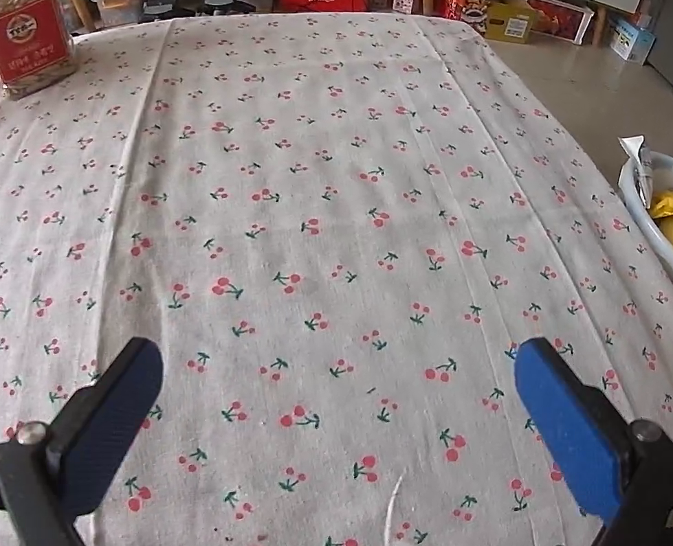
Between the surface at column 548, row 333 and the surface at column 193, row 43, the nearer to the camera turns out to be the surface at column 548, row 333.
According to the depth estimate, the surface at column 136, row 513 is 16 centimeters from the camera.
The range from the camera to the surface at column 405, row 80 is 38 centimeters.
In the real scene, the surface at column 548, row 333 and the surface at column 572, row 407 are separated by 18 centimeters, point to point.
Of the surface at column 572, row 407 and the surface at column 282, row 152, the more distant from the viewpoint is the surface at column 282, row 152.
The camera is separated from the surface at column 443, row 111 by 35 centimeters.
